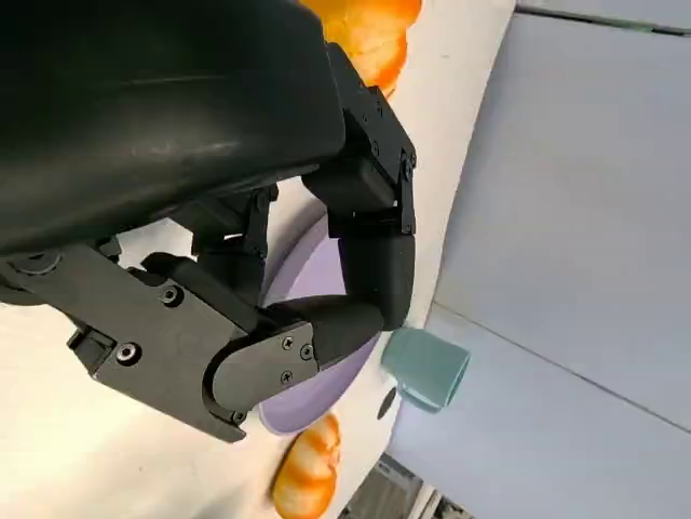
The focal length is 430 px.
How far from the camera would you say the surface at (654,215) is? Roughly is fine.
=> Approximately 42 centimeters.
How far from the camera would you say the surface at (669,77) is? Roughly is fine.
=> Approximately 39 centimeters.
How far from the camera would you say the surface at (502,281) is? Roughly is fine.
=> Approximately 54 centimeters.
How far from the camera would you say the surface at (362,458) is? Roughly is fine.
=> Approximately 60 centimeters.
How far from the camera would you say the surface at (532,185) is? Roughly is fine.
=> Approximately 48 centimeters.
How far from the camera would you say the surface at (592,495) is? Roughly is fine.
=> Approximately 52 centimeters.
